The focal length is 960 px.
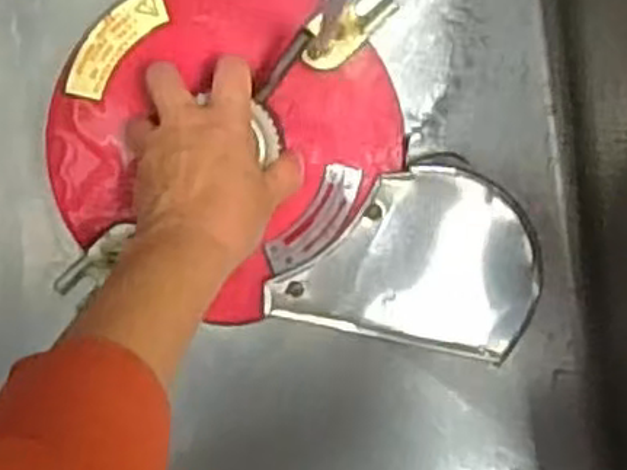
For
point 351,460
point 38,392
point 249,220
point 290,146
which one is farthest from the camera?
point 351,460

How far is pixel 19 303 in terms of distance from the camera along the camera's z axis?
696mm

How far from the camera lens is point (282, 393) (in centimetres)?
72.7

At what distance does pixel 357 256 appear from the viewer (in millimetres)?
615

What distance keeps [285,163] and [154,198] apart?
0.088 m

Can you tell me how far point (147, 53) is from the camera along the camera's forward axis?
586mm

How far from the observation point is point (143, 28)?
587 millimetres

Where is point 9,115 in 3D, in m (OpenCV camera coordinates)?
(-0.213, -0.084, 0.684)

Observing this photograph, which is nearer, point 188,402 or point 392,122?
point 392,122

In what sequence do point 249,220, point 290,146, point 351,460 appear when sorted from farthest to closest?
point 351,460
point 290,146
point 249,220

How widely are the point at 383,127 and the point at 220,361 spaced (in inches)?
9.02

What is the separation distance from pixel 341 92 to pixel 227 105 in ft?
0.272

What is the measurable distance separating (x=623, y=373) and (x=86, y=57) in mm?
420

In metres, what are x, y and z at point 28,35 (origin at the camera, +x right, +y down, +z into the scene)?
(-0.198, -0.139, 0.673)

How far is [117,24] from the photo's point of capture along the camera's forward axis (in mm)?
587

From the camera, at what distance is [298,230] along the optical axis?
23.90 inches

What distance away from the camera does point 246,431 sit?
730mm

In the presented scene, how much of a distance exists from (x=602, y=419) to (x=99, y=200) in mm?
380

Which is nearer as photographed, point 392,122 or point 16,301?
point 392,122

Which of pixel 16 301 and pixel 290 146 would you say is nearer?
pixel 290 146

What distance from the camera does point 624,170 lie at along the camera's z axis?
64.6cm

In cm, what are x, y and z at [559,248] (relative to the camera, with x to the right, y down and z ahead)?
(17.6, 1.0, 67.6)

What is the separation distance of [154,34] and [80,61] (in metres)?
0.048
